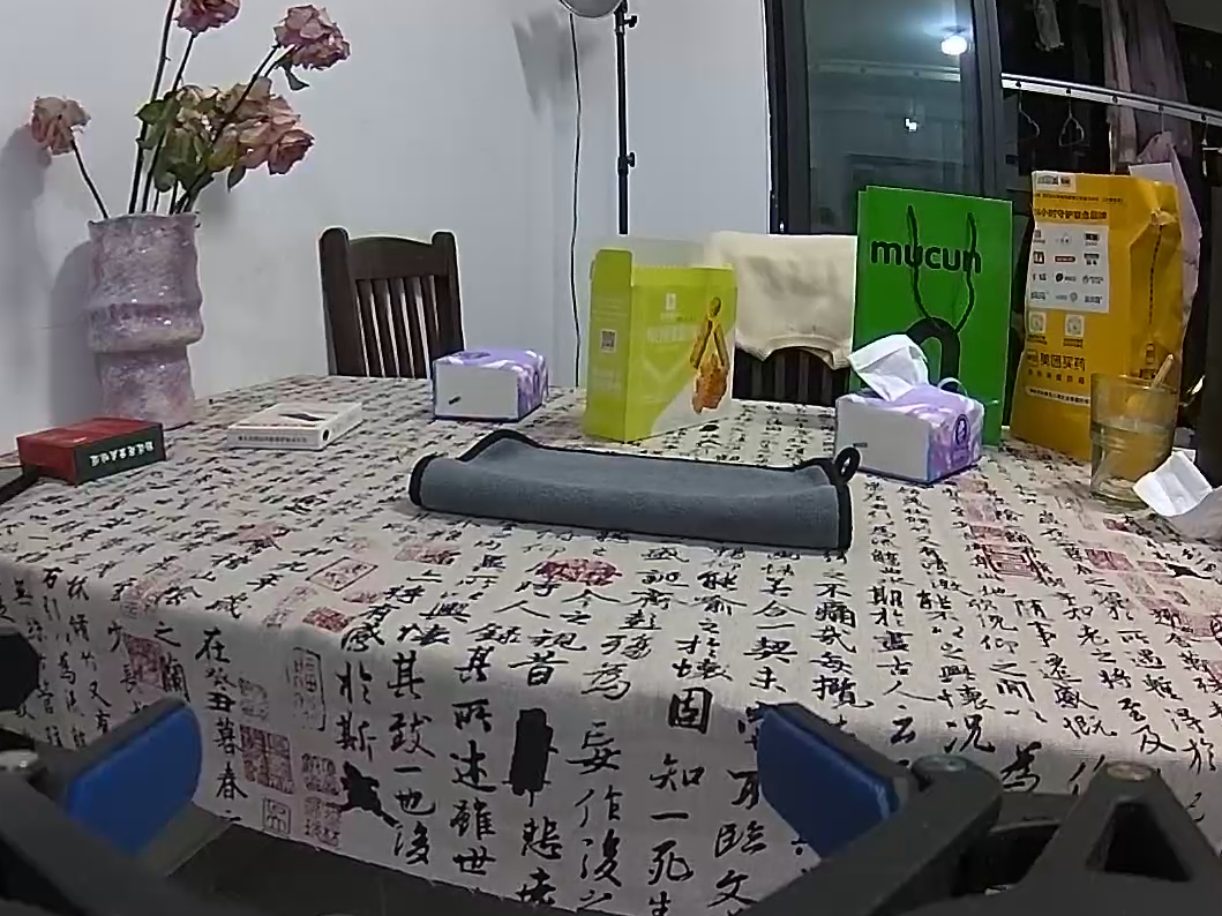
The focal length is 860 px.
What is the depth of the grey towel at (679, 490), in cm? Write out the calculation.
True size ≈ 29.0 cm
Endpoints: (412, 472), (848, 502)
Size in the image = √((848 − 412)² + (502 − 472)²) = 437 px
Distance = focal length × true size ÷ size in the image = 860 × 29.0 ÷ 437 = 57.1 cm
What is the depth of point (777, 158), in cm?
214.8
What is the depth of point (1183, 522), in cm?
49.6
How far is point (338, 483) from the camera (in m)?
0.68
